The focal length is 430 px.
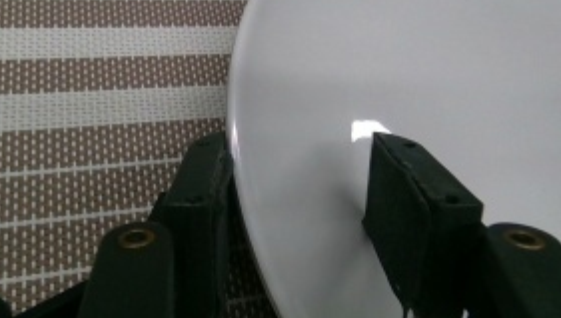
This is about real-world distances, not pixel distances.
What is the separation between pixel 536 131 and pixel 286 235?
0.117 meters

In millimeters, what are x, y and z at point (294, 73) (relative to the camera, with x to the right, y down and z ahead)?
(4, -23, 117)

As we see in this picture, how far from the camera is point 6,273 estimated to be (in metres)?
0.095

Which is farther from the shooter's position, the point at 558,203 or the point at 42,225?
the point at 558,203

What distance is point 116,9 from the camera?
132 mm

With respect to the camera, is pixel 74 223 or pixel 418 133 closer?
pixel 74 223

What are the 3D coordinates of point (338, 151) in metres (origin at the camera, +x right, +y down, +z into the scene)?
(0.015, -0.002, 0.112)

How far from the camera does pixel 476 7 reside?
172 millimetres

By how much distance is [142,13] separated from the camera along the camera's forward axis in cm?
13.4

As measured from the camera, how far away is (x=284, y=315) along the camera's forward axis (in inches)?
3.48

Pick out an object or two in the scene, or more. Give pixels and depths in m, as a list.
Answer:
- placemat (22,109): 0.111 m

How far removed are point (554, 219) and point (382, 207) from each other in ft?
0.270

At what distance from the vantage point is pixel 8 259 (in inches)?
3.78

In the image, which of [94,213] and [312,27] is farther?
[312,27]

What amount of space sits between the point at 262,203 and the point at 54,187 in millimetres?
53

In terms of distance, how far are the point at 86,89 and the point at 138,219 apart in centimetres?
4.1

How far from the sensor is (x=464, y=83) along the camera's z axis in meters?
0.159

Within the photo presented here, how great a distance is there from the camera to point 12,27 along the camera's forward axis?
0.121 metres
